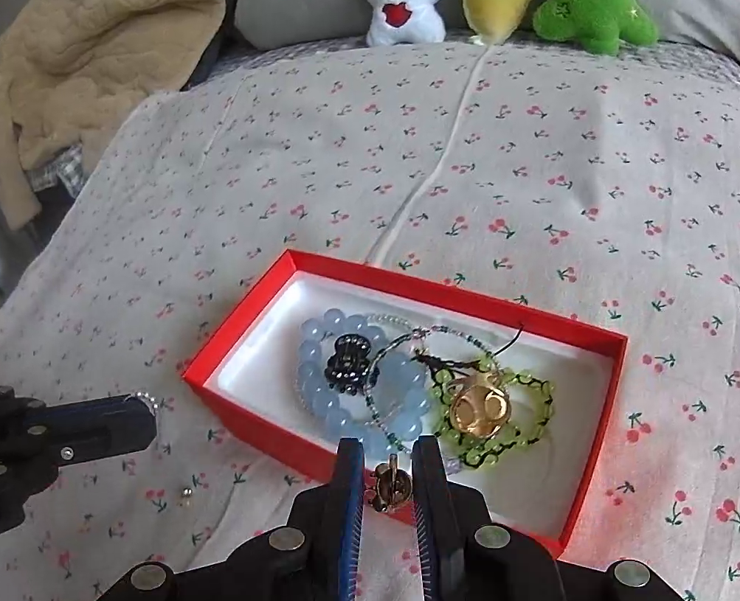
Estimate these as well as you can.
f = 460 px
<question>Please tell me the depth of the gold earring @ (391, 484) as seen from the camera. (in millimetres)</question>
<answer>120 millimetres</answer>
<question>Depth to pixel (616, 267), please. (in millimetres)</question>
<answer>238 millimetres</answer>
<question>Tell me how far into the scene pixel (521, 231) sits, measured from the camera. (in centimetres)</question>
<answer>27.4 centimetres</answer>
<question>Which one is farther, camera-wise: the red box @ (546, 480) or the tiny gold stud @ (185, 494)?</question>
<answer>the tiny gold stud</answer>
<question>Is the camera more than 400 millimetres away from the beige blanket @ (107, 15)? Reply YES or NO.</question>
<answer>YES</answer>
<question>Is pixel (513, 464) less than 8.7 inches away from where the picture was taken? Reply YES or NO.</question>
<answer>YES</answer>
